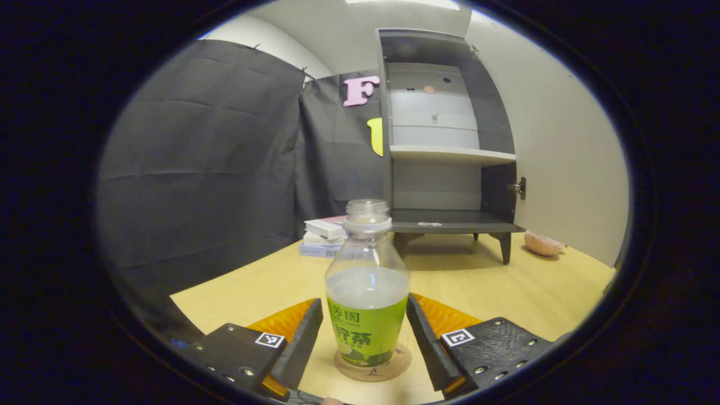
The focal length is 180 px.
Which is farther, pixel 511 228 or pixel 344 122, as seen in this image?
pixel 344 122

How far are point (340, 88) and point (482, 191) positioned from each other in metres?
1.284

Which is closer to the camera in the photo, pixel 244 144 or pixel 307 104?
pixel 244 144

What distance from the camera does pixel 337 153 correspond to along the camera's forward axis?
1.093m

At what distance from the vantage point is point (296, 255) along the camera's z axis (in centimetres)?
56.1

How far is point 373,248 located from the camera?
0.396ft

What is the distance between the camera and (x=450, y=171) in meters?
0.621

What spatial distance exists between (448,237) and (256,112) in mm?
1287

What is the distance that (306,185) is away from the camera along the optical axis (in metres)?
1.149

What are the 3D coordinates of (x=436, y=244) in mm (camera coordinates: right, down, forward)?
(288, 173, 617)

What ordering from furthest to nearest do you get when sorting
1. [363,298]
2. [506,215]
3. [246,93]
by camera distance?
[246,93], [506,215], [363,298]

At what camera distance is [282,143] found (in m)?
1.046

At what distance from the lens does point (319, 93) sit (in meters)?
1.163

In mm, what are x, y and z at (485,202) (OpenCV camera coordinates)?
(475, -7, 557)

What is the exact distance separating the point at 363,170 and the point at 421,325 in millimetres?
1016

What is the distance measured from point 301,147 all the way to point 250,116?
0.444 metres

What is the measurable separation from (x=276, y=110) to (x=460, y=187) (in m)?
1.204

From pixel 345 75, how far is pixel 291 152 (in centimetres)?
89.4

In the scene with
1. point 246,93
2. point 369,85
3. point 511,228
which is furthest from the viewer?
point 369,85

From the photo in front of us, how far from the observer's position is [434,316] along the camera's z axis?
97mm

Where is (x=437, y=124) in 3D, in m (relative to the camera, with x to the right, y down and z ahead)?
(0.324, -0.375, 0.631)

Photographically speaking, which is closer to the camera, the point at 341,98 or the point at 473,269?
the point at 473,269

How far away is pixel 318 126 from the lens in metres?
1.125
